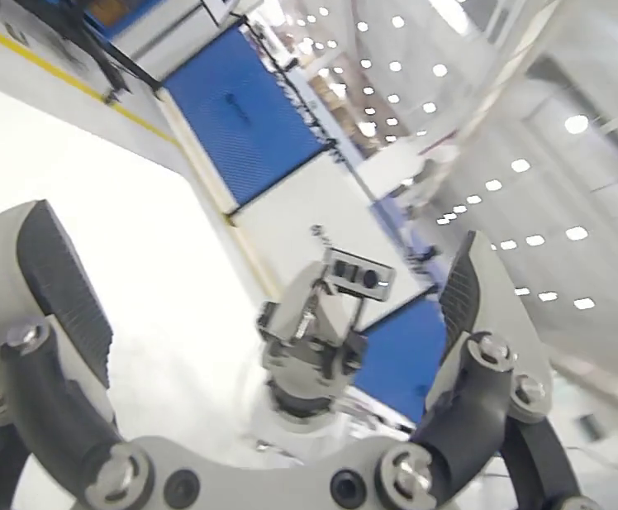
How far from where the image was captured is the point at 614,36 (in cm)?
610.0

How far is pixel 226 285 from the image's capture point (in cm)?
72.4

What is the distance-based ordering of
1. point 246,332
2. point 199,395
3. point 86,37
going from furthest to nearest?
point 86,37 > point 246,332 > point 199,395

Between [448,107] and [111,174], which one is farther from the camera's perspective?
[448,107]

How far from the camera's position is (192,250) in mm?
665

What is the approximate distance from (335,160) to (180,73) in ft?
5.51

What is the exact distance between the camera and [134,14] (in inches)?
108.47

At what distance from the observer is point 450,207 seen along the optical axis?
7697 millimetres

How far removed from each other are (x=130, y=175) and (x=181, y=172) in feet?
8.77

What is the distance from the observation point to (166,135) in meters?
3.25

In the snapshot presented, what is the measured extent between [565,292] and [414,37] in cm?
551.5

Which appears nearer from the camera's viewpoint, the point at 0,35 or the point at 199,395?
the point at 199,395

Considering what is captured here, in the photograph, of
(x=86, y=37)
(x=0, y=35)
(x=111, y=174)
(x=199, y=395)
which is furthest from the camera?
(x=86, y=37)

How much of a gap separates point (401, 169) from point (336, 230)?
459.1cm

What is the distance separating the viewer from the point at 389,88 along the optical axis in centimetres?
715.3

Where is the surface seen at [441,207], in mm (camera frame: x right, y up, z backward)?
(2531, 907, -7728)

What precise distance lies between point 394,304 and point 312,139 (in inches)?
60.35

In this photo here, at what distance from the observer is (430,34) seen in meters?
6.78

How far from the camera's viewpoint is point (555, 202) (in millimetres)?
7284

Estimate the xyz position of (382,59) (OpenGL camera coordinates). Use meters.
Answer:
(1.360, 3.582, -7.084)

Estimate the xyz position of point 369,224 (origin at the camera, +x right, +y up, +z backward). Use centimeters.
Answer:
(49.9, 25.5, -331.0)

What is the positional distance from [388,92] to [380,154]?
1.12 meters
